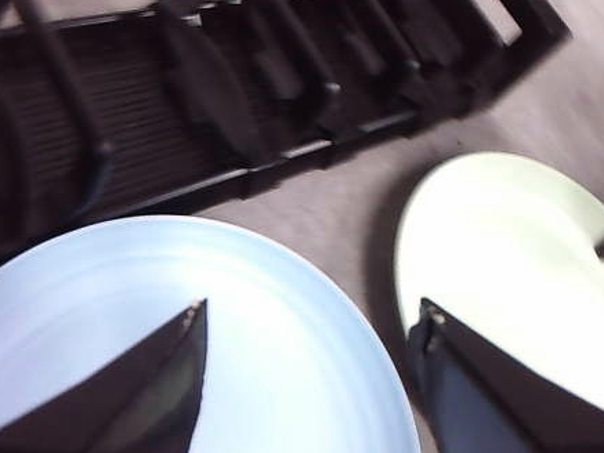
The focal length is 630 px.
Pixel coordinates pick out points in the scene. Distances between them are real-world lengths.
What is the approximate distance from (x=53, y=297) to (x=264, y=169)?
0.383 ft

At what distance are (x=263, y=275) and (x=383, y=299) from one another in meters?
0.071

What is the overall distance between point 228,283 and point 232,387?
1.94 inches

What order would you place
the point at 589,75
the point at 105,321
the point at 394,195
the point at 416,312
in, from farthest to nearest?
the point at 589,75 → the point at 394,195 → the point at 416,312 → the point at 105,321

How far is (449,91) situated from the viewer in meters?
0.402

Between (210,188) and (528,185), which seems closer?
(210,188)

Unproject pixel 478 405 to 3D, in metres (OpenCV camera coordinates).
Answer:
(0.027, 0.027, 0.097)

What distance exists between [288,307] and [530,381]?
222mm

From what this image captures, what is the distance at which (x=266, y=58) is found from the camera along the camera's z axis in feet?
1.159

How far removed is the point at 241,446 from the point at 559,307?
217 millimetres

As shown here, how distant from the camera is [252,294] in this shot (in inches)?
12.15

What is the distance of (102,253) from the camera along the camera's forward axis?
279 millimetres

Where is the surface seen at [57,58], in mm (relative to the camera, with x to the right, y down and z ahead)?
(-91, -63, 234)

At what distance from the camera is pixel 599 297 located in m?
0.399

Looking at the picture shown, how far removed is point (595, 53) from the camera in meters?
0.555

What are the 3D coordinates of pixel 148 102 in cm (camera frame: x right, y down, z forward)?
(-8.1, -6.5, 32.9)

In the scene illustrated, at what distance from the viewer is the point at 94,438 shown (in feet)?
0.267

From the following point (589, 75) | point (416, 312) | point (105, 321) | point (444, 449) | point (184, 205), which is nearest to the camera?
point (444, 449)

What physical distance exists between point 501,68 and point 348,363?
0.764 ft

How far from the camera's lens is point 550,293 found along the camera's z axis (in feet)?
1.267

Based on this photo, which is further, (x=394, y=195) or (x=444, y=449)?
(x=394, y=195)

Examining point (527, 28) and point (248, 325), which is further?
point (527, 28)

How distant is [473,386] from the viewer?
0.321 ft
